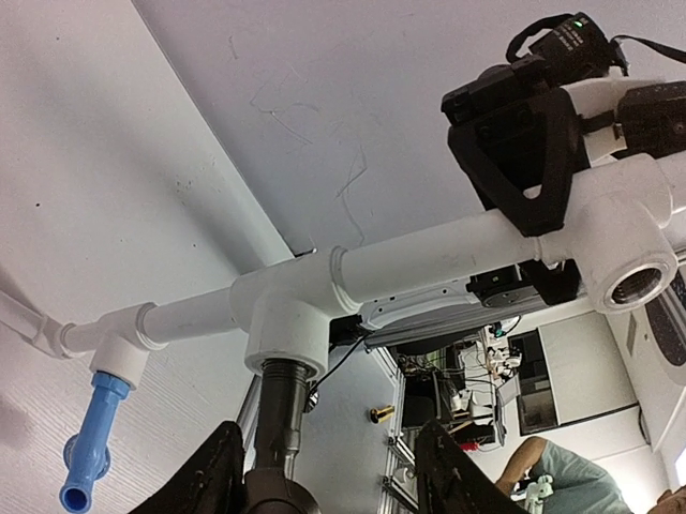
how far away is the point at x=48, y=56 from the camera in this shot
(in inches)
~13.2 in
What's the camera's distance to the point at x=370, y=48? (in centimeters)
~53.2 cm
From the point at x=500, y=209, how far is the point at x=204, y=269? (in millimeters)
~475 mm
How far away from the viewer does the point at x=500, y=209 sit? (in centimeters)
~13.3 cm
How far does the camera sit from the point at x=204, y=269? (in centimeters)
~52.7 cm
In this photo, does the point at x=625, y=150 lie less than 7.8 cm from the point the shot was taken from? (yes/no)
no
